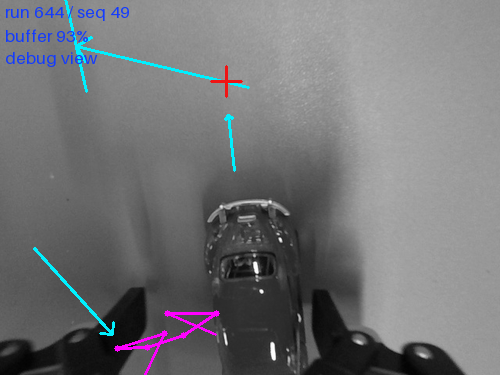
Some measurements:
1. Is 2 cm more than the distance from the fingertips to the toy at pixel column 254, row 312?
No.
